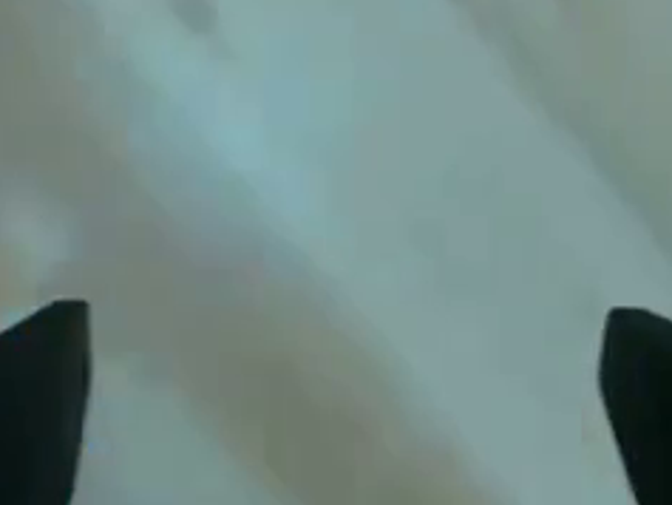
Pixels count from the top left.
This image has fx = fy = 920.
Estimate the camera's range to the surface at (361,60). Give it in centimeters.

Around 22.4cm.

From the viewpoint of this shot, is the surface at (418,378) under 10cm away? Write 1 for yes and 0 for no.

0

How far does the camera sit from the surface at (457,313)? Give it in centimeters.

Approximately 22.1cm.

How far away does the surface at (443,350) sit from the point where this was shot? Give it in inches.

That's 8.6in.

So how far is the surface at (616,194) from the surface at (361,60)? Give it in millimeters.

Approximately 71mm.

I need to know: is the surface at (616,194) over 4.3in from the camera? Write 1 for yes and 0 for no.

1

